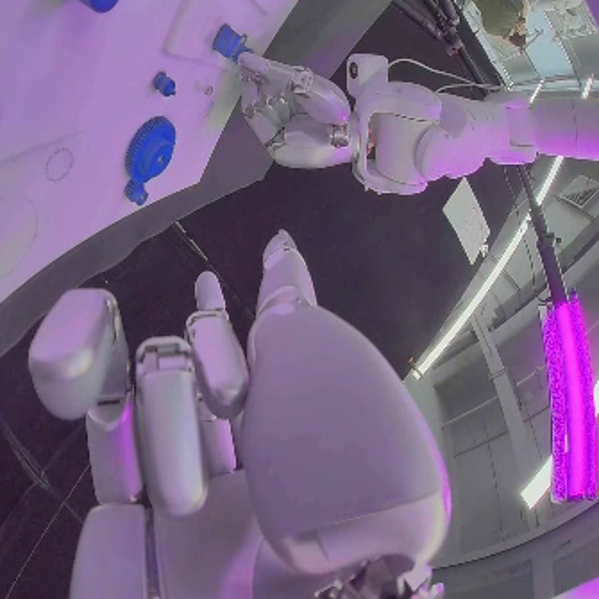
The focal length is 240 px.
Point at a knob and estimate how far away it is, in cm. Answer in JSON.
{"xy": [151, 151], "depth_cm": 19.2}
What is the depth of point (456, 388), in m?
2.626
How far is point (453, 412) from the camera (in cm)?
253.4
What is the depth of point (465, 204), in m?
0.940
